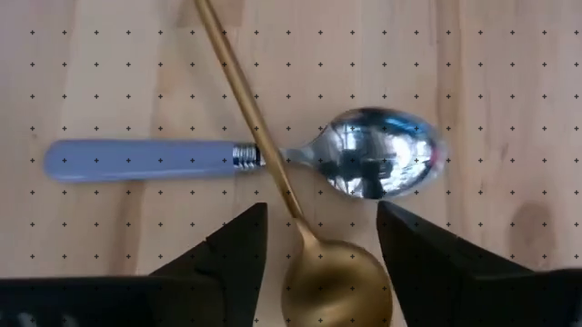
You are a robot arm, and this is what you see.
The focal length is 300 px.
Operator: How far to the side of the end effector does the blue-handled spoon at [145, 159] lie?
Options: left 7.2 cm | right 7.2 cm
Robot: left 7.2 cm
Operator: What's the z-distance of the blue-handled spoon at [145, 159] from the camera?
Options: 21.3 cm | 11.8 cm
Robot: 11.8 cm
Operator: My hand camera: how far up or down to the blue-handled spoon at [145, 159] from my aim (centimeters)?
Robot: Up 1.6 cm.
